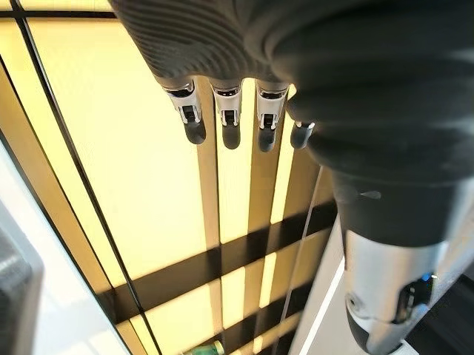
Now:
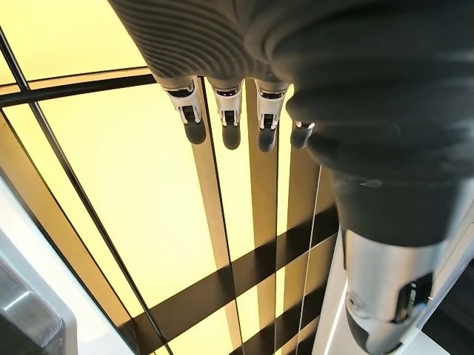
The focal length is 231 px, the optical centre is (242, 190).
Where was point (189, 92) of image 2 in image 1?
on the gripper
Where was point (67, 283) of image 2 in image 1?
[41, 229]
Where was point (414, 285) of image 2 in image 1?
on the gripper
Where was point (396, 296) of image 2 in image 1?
on the gripper
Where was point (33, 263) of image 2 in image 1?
[2, 195]
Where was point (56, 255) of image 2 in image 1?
[31, 195]
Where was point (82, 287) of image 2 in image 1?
[58, 238]
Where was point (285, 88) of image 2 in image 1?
on the gripper
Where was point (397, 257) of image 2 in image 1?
on the gripper
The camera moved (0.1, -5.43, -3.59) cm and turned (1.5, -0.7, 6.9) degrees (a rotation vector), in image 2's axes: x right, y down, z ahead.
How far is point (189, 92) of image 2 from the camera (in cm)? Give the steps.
Match in image 1: it moves with the camera, so can't triangulate
Estimated depth ≈ 11.4 cm
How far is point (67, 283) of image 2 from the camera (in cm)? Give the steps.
Match in image 1: (41, 229)
Lens distortion: small
Without the rotation = (41, 229) rotated by (-1.5, 0.7, -6.9) degrees = (51, 258)
Shift in y = 258 - 283 = -25 px
Pixels from centre = 258 - 190 = 68 px
Depth = (focal length · move down - pixels from centre · move ahead) / shift = (231 · (-5.43) - 68 · (-3.59)) / (-25) = (-1254.33 - (-244.12)) / (-25) = -1010.21 / (-25) = 40.4 cm
